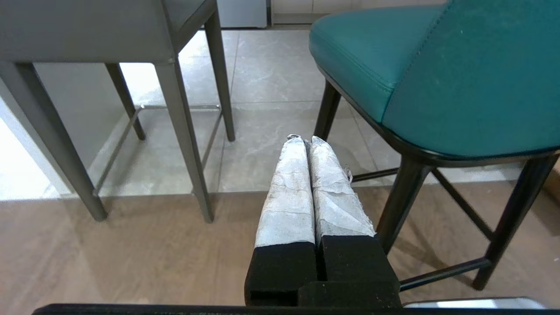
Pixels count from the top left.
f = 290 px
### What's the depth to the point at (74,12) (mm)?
487 millimeters.

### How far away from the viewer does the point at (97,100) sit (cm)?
113.6 centimeters.

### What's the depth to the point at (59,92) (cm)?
93.0 centimeters.

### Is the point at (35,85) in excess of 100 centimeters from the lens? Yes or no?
No.

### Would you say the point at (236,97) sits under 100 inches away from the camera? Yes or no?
Yes.

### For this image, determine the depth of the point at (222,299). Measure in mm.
742 millimeters.

